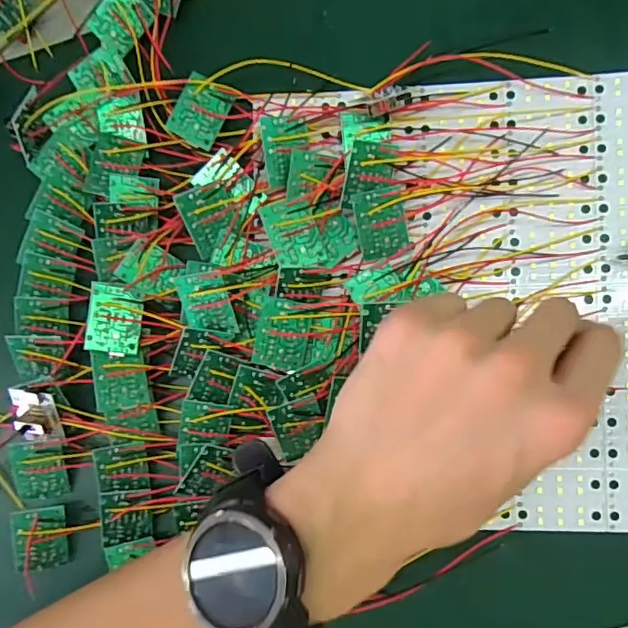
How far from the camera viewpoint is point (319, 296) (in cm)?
28.6

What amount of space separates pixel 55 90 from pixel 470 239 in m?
0.24

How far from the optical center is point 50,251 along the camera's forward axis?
12.18 inches

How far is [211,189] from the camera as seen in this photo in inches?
11.20

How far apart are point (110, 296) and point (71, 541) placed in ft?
0.47

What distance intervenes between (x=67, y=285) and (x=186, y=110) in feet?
0.39

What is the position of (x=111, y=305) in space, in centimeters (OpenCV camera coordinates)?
(-10.5, -0.4, 28.7)

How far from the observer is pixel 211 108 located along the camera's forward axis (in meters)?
0.31

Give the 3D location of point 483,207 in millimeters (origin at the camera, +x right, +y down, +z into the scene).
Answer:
(92, -57, 288)

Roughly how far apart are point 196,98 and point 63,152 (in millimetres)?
81

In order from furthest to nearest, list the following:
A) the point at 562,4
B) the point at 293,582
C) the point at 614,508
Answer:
the point at 562,4, the point at 614,508, the point at 293,582

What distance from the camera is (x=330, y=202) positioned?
0.29 metres

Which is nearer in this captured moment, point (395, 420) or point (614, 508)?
point (395, 420)

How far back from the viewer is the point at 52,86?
31.0 centimetres

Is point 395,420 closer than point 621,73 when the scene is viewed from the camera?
Yes

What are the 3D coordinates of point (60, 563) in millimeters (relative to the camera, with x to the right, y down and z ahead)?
(-142, 140, 303)

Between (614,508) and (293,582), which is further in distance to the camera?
(614,508)

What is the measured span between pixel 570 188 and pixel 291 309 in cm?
16.0

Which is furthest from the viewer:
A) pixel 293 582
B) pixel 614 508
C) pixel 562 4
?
pixel 562 4

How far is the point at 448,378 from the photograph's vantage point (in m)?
0.18

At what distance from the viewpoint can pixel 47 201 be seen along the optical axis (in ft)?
1.01

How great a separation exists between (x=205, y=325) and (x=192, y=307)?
11 mm

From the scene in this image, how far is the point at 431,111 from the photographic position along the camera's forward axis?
0.973ft
